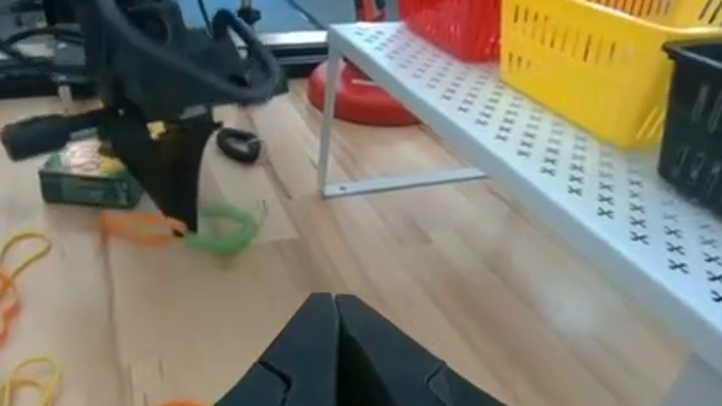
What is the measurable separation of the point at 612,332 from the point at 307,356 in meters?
0.345

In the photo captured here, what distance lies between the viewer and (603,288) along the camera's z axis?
41.0cm

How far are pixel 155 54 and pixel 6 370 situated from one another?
189 millimetres

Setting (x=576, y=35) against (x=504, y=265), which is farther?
(x=504, y=265)

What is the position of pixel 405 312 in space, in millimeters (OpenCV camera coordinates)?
(27, 70, 361)

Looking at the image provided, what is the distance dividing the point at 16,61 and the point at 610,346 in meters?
0.615

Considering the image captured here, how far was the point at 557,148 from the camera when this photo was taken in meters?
0.265

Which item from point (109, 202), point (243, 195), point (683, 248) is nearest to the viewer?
point (683, 248)

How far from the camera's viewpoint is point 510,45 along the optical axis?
12.43 inches

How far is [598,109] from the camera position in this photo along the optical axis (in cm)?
27.3

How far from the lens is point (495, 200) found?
0.497 meters

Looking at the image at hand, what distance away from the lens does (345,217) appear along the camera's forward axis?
44.5cm

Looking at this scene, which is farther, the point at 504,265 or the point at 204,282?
the point at 504,265

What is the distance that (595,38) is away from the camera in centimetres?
26.1

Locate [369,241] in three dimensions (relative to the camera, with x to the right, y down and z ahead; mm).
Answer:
(5, 29, 422)

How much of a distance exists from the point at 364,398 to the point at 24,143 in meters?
0.286

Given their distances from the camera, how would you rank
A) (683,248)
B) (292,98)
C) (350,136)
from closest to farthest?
1. (683,248)
2. (350,136)
3. (292,98)

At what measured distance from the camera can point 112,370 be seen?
288mm

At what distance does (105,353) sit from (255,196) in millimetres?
190

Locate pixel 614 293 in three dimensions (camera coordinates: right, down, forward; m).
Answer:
(0.173, 0.063, 0.408)

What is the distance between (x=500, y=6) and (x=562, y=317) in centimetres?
19.9

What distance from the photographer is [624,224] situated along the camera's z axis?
21.6 cm

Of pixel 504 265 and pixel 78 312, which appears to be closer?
pixel 78 312
